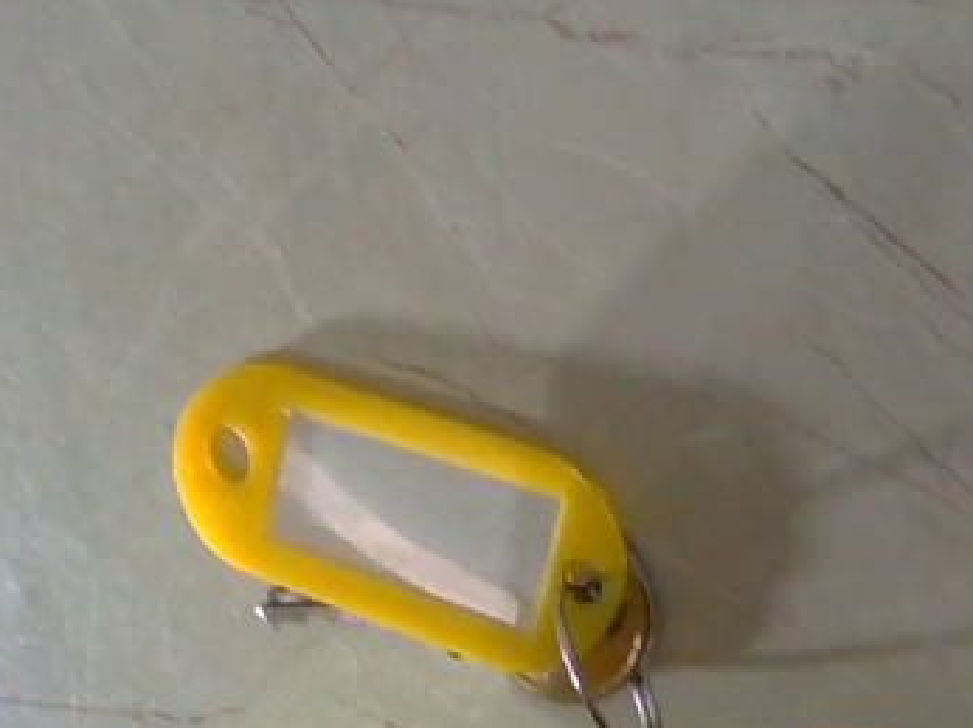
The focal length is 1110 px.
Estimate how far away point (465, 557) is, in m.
0.109
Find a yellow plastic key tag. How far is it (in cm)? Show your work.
Position in the image: (395, 512)
Edges: (182, 422), (651, 640)
Apparent size = √((651 − 182)² + (640 − 422)²) = 517 px
True size ≈ 5.3 cm
Distance = focal length × true size ÷ apparent size = 1110 × 5.3 ÷ 517 = 11.4 cm
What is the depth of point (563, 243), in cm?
9.9
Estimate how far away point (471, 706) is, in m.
0.113
